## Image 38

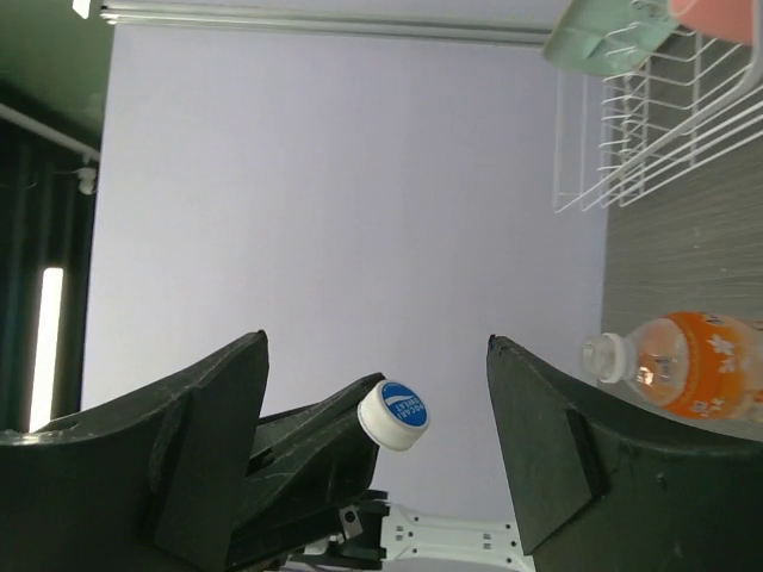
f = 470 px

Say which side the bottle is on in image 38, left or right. Right
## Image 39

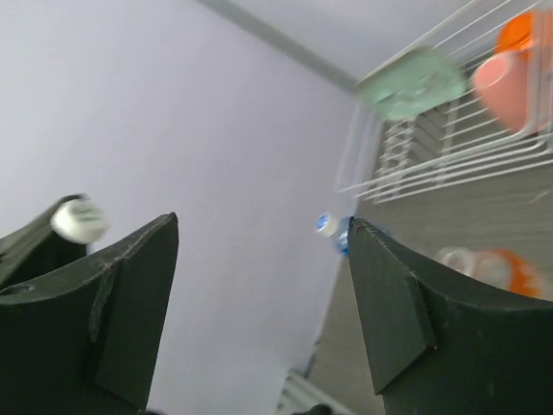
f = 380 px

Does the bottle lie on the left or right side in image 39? Right
